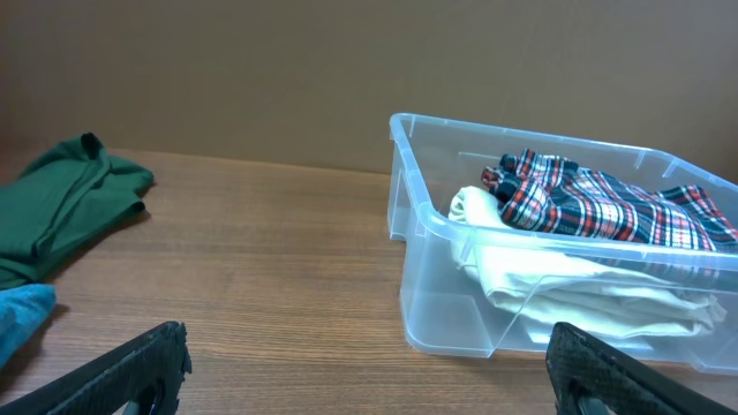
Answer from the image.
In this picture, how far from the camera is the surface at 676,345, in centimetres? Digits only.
33.5
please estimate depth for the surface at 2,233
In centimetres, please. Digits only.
31.7
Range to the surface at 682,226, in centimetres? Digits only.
36.5
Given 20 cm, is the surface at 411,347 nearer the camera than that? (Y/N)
N
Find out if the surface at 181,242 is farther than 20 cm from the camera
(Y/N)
Y
